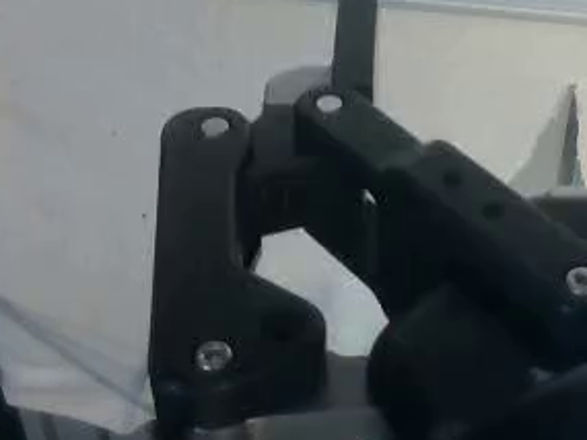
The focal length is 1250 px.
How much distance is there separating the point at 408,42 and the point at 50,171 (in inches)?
9.78

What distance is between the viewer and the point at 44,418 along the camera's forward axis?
1.00 meters

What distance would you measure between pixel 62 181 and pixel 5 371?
214mm

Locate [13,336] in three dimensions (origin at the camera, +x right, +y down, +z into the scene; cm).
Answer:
(-19.3, 8.1, 91.3)

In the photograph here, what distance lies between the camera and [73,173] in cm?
78.4

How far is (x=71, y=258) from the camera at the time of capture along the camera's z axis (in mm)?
844

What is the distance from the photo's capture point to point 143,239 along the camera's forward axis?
0.82 meters

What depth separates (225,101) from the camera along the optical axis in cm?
72.1

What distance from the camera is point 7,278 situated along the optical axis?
86.5cm

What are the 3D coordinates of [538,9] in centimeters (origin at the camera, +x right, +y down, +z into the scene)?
(12.6, -10.9, 63.4)

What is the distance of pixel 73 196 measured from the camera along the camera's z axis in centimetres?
79.9

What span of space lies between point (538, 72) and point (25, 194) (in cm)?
33.1

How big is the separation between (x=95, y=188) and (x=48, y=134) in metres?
0.05

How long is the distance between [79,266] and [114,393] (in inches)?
5.51

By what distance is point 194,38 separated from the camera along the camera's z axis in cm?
69.0

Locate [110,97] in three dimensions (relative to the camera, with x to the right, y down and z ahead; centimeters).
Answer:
(-10.4, -7.0, 73.2)

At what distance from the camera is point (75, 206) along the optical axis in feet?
2.65
